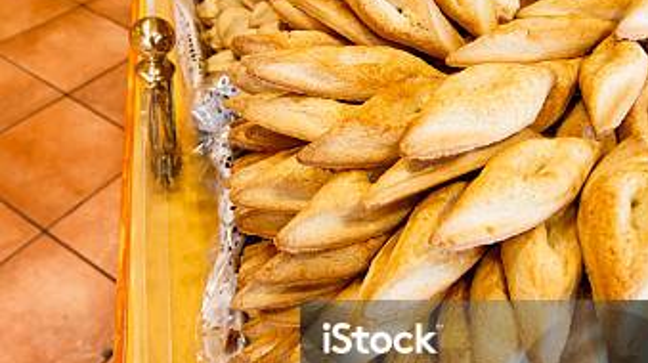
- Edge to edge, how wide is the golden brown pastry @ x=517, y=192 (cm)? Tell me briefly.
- About 3.5 centimeters, judging by the image.
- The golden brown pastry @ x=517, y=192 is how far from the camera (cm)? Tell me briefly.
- About 34.8 centimeters.
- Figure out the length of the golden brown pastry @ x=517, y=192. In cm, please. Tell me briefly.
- About 8.3 centimeters.
